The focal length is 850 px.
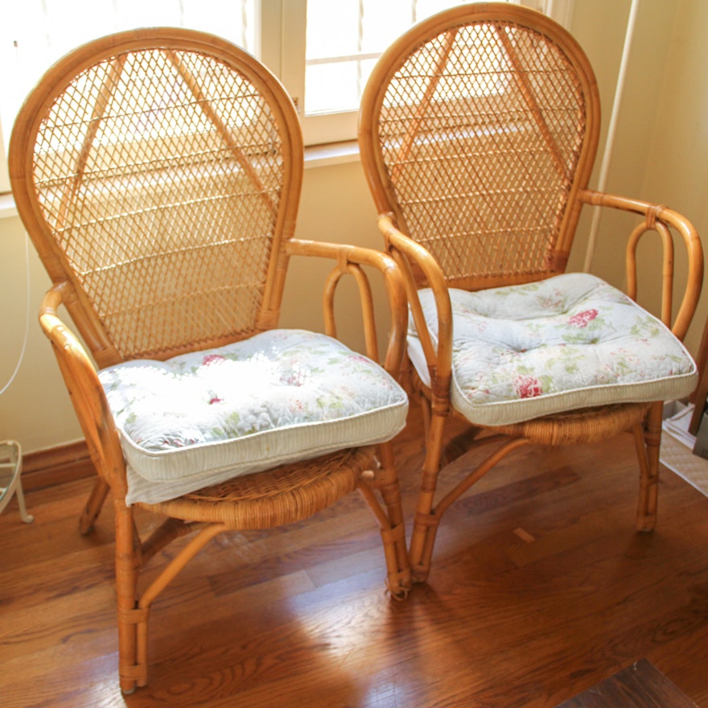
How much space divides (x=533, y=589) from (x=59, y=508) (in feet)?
3.41

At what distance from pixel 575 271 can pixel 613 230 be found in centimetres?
16

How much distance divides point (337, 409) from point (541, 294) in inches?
27.7

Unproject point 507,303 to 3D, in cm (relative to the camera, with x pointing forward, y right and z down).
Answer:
(184, 33, -11)

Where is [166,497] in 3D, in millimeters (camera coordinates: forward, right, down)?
(1301, -287, 220)

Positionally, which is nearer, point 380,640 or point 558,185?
point 380,640

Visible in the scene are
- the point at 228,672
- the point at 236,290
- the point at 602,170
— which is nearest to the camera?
the point at 228,672

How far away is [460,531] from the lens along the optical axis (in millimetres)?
1855

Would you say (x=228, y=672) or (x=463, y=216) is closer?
(x=228, y=672)

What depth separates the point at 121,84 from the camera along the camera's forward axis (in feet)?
5.18

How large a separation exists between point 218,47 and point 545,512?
1.20m

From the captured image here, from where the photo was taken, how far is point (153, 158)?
5.27 ft

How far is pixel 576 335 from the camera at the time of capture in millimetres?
1702

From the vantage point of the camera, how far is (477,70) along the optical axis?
1.84 m

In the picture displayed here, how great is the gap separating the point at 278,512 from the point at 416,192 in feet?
2.72

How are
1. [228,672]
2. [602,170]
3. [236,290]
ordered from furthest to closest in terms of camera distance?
1. [602,170]
2. [236,290]
3. [228,672]

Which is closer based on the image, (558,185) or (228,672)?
(228,672)

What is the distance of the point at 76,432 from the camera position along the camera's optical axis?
1981 millimetres

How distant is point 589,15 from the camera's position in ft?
7.05

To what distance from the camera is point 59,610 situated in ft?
5.33

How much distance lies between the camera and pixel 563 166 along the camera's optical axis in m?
1.93

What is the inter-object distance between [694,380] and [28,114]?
1268mm

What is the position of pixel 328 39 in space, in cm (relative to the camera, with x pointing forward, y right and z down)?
(193, -6, -72)
